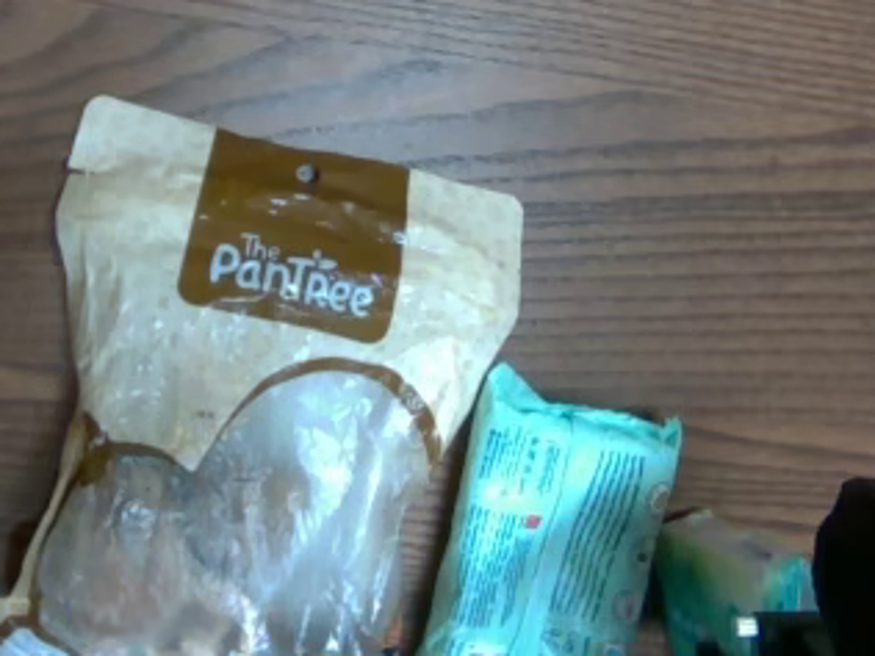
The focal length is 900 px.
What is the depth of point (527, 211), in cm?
33.0
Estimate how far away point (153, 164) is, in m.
0.297
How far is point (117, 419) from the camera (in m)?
0.271
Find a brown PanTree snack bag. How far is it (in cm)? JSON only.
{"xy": [292, 278], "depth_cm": 28.6}
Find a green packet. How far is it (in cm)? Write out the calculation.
Position in the image: (569, 474)
Opposite edges: (453, 534), (647, 584)
Apparent size = √((647 − 453)² + (584 − 534)²) = 200 px
True size ≈ 7.2 cm
Distance from the camera = focal length × true size ÷ apparent size = 900 × 7.2 ÷ 200 = 32.4 cm
